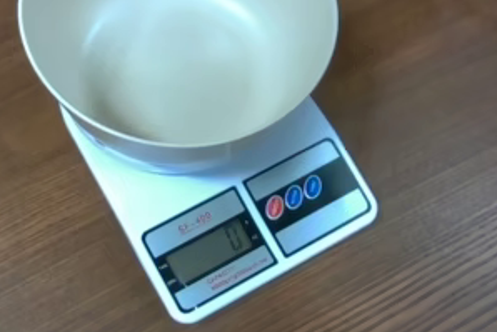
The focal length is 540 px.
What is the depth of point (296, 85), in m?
0.304
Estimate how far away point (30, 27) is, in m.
0.277
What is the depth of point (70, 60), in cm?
31.9
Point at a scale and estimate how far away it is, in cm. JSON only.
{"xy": [227, 226], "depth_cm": 33.4}
